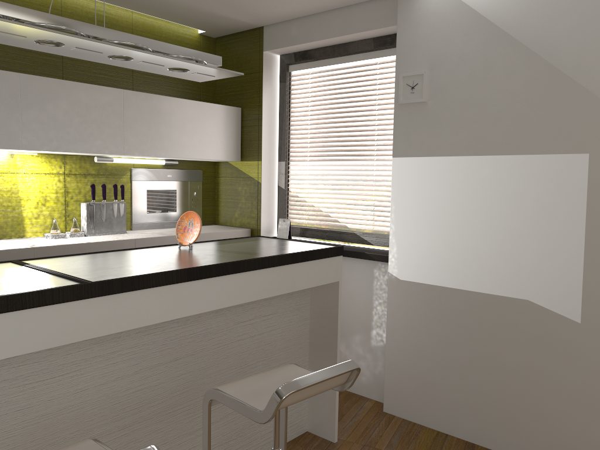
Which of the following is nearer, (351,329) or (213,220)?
(351,329)

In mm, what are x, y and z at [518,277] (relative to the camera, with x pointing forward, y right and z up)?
(2780, 1171, -281)

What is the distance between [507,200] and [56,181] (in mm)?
2821

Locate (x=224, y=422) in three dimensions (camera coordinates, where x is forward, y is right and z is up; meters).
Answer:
(2.58, -0.37, -0.98)

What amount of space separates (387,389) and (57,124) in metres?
2.62

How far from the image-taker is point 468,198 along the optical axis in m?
2.94

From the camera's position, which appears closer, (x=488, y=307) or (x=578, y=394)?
(x=578, y=394)

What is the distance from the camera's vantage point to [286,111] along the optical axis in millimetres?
4142

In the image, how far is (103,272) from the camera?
1978 mm

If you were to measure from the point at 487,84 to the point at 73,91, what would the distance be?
2.43 m

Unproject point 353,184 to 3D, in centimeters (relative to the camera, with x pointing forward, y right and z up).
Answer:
(380, 39, 30)

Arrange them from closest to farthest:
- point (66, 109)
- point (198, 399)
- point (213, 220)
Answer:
1. point (198, 399)
2. point (66, 109)
3. point (213, 220)

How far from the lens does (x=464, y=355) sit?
300cm

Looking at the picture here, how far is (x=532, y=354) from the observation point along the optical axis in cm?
276

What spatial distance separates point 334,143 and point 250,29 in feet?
28.2

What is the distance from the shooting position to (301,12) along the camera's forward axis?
366 cm

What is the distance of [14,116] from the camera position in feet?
9.60

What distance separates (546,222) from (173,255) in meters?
1.89

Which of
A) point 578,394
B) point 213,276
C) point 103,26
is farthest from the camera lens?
point 103,26

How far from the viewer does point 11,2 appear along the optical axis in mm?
3175

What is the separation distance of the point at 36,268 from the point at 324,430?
1845mm

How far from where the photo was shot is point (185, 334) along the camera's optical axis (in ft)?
7.72

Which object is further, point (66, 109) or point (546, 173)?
point (66, 109)
